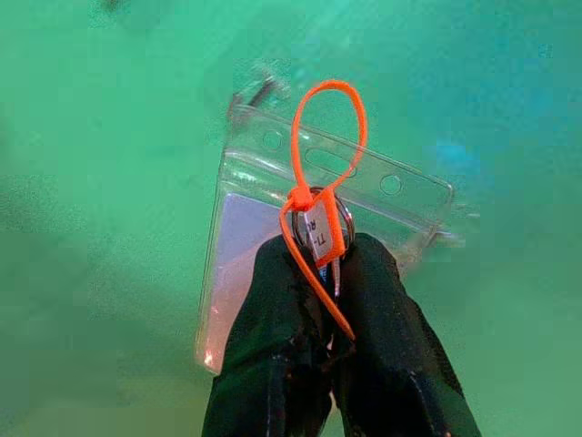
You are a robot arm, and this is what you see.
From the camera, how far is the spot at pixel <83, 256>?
15.1 cm
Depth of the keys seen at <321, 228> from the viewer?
8.2 cm
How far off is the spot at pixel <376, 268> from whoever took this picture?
7.4 cm
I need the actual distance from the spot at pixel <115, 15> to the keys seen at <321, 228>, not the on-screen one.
13.1 cm
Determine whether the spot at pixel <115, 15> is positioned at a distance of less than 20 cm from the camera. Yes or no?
Yes
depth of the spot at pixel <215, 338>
13.9 cm
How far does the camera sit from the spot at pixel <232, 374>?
6.2 cm
